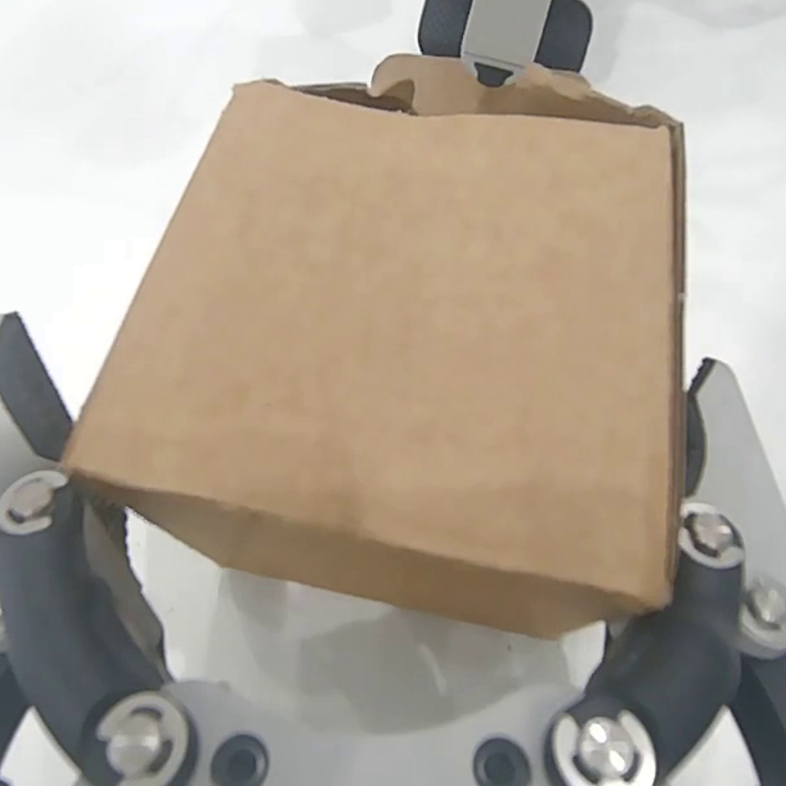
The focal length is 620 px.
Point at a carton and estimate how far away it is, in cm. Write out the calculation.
Location: (416, 337)
Endpoints: (150, 265), (682, 384)
Size in the image = √((682 − 150)² + (384 − 265)²) = 545 px
Real size ≈ 8.0 cm
Distance from the camera = focal length × real size ÷ size in the image = 620 × 8.0 ÷ 545 = 9.1 cm
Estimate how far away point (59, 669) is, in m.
0.07
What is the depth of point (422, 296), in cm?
8.9
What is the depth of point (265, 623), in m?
0.14
